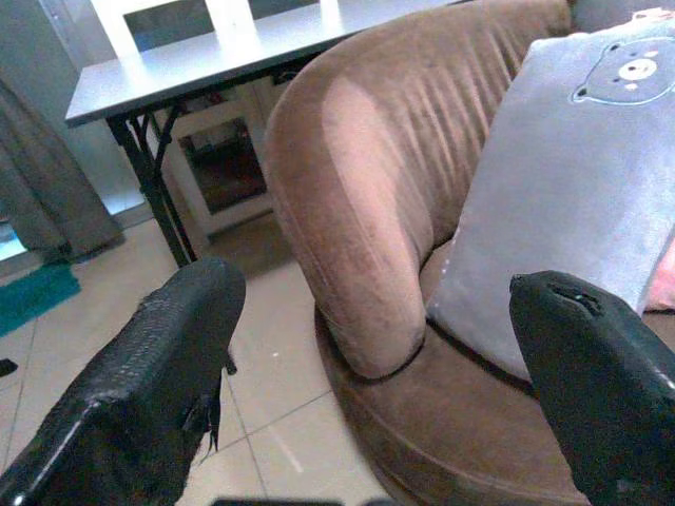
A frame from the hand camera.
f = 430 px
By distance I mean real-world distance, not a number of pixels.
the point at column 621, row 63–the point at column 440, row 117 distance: 31.2 centimetres.
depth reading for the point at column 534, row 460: 46.4 centimetres.
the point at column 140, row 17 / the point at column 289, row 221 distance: 102.2 centimetres.
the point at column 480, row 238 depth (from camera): 51.3 centimetres.
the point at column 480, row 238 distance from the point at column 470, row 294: 6.8 centimetres.
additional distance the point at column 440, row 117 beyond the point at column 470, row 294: 19.7 centimetres.
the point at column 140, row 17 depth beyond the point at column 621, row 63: 74.7 centimetres.
